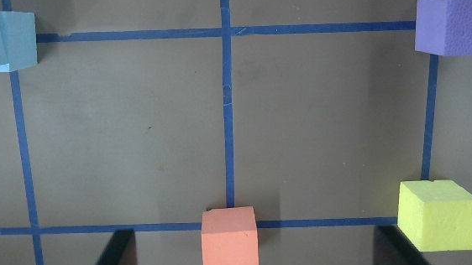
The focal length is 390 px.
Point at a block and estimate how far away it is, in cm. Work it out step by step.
Position in the image: (230, 246)
Opposite edges: (201, 246), (257, 242)
Size in the image = √((257 - 201)² + (246 - 242)²) = 56 px
Actual size ≈ 6.0 cm
Depth = focal length · actual size / size in the image = 390 · 6.0 / 56 = 41.8 cm
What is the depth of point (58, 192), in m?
0.478
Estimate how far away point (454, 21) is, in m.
0.377
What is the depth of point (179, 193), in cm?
47.8
